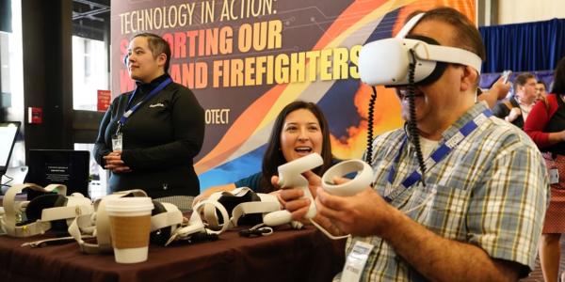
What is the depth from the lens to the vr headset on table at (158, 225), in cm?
122.4
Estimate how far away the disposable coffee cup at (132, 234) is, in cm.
103.4
